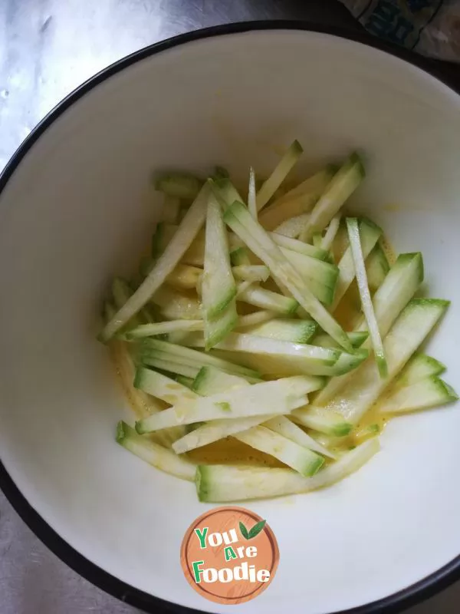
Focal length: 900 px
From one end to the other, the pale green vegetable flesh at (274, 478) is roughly 62 millimeters.
